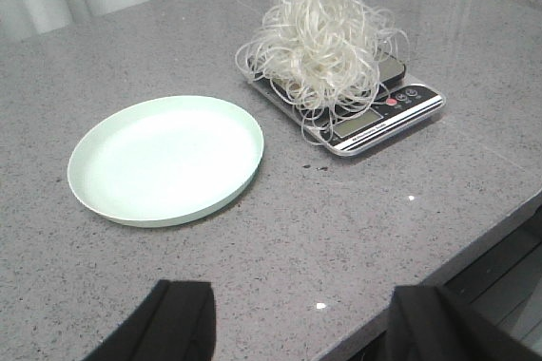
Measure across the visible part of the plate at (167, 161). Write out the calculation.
True size ≈ 18.0 cm
Edge pixels: (69, 186), (263, 137)
Apparent size = √((263 − 69)² + (186 − 137)²) = 200 px
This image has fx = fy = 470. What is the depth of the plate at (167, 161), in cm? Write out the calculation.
Depth = focal length × true size / apparent size = 470 × 18.0 / 200 = 42.3 cm
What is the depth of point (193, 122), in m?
0.505
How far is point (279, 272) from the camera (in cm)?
37.1
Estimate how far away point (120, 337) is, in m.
0.089
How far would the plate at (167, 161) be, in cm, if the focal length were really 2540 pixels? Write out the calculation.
Depth = focal length × true size / apparent size = 2540 × 18.0 / 200 = 228.6 cm
